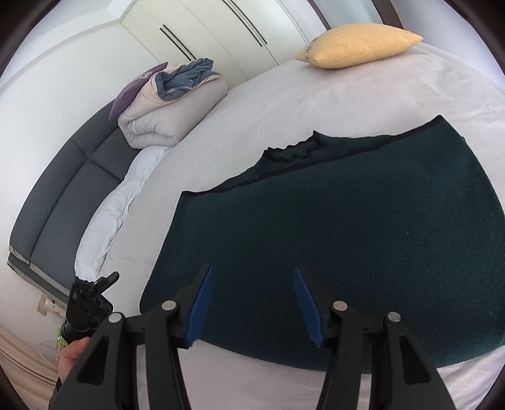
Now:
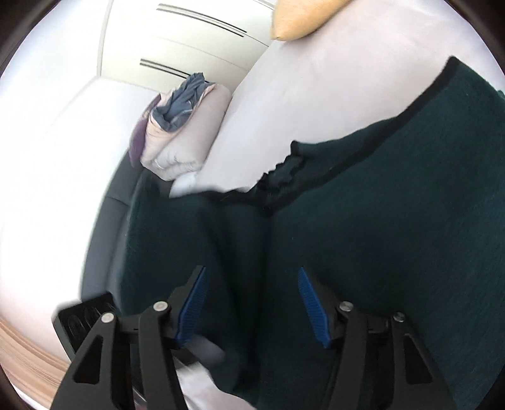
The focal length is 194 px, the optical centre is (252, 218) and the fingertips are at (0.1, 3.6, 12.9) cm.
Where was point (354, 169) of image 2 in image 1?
[365, 154]
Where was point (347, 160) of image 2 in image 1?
[357, 150]
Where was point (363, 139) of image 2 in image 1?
[372, 140]
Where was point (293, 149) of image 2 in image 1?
[314, 135]
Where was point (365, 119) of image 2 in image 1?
[372, 132]
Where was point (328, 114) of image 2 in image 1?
[343, 123]
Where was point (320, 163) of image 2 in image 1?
[333, 149]
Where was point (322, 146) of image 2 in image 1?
[337, 139]
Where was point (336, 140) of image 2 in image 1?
[350, 138]
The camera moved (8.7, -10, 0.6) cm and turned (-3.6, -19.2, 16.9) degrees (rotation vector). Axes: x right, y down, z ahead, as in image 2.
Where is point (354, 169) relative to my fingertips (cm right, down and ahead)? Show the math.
Match in image 1: (365, 154)
Lens distortion: too large to triangulate
Depth by eye ≈ 14.0 cm
Right of the camera ≈ 8.4 cm
Down from the camera ≈ -4.0 cm
Offset = (right, down, depth) - fingertips = (8.4, -4.0, 14.0) - (0.1, 3.6, 12.9) = (8.3, -7.6, 1.1) cm
Would the fingertips close on that exact spot? no
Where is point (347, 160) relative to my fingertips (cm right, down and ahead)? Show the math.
Match in image 1: (357, 150)
Lens distortion: too large to triangulate
Depth by eye ≈ 14.8 cm
Right of the camera ≈ 8.3 cm
Down from the camera ≈ -5.1 cm
Offset = (right, down, depth) - fingertips = (8.3, -5.1, 14.8) - (0.1, 3.6, 12.9) = (8.2, -8.7, 1.9) cm
Would the fingertips close on that exact spot? no
